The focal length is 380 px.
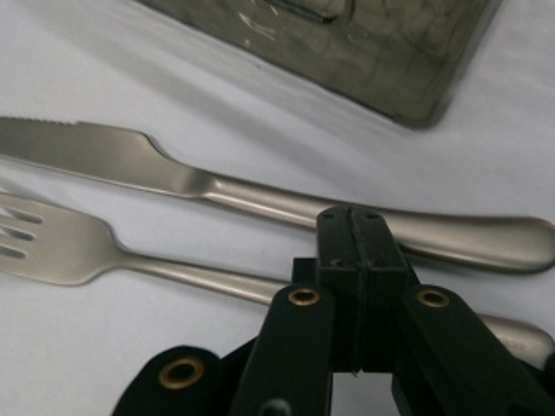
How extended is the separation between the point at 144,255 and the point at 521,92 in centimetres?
14.1

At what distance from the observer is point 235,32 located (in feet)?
0.45

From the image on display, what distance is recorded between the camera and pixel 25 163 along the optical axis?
0.453 ft

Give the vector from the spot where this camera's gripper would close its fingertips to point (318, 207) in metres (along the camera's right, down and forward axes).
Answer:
(-0.005, -0.007, 0.007)

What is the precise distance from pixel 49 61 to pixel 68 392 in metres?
0.12

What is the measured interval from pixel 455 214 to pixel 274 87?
77 millimetres

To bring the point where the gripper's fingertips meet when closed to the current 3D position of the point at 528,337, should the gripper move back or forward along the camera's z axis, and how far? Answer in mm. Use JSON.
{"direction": "back", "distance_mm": 23}

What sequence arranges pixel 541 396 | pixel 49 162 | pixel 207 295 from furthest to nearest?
pixel 49 162 → pixel 207 295 → pixel 541 396

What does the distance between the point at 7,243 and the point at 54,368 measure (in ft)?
0.14

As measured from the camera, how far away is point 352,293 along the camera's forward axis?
72mm

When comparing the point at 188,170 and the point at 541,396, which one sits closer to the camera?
the point at 541,396

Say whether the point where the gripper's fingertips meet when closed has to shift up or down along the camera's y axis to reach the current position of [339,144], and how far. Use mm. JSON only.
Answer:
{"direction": "up", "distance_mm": 28}

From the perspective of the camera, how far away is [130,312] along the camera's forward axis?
114 mm

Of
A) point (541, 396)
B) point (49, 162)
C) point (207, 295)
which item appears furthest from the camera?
point (49, 162)

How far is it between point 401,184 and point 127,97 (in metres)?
0.10

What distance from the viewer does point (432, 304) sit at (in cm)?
6.5

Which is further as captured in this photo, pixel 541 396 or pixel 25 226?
pixel 25 226

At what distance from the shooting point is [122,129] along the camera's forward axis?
13.7 centimetres

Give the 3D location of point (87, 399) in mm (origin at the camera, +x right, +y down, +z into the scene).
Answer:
(-52, 52, 107)

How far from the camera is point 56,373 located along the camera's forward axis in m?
0.11

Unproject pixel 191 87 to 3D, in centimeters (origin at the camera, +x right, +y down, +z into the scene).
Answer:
(-3.1, -4.5, 14.3)

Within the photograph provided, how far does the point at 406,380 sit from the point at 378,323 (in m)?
0.01

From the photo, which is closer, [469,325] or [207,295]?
[469,325]

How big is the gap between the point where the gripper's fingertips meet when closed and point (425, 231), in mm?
27

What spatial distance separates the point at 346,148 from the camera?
4.98 inches

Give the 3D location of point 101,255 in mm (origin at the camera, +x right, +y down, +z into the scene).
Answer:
(-54, 15, 121)

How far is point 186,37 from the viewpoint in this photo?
0.15m
